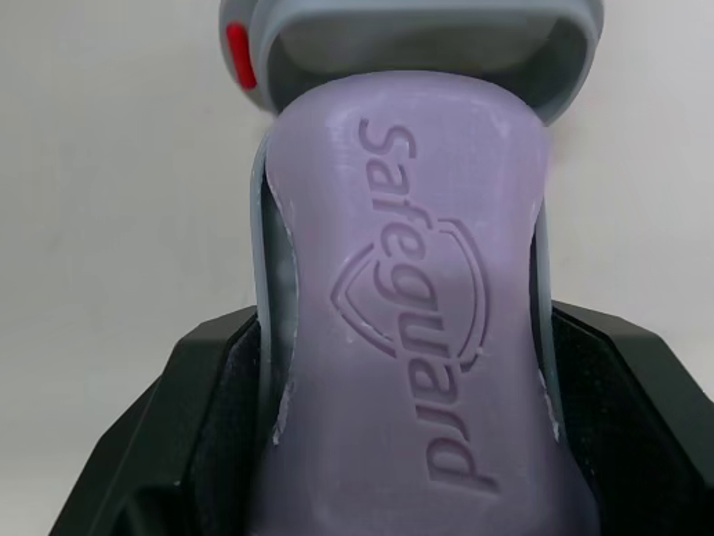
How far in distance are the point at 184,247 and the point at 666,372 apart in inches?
3.92

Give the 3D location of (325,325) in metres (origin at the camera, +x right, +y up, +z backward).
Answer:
(-0.004, -0.008, -0.074)

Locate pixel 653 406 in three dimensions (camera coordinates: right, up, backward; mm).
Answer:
(34, -16, -62)

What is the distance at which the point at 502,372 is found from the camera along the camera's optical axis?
7.2cm

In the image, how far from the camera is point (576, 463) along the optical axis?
0.252 ft

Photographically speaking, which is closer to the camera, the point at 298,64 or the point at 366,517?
the point at 366,517

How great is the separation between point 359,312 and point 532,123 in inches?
1.61

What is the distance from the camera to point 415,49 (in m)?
0.087

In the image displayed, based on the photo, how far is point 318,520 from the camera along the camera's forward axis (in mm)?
66

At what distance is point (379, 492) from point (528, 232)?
4.3 centimetres

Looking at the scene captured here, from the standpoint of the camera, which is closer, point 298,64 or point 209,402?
point 209,402

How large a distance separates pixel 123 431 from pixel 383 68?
0.067 meters

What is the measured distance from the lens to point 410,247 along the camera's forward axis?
2.98 inches

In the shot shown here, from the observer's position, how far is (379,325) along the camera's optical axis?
72 mm

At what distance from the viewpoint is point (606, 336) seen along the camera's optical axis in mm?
73

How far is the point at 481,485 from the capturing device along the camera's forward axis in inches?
2.60

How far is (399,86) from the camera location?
8.2cm

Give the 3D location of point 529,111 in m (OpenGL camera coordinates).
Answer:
(0.027, 0.025, -0.086)

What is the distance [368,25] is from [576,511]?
0.075 metres
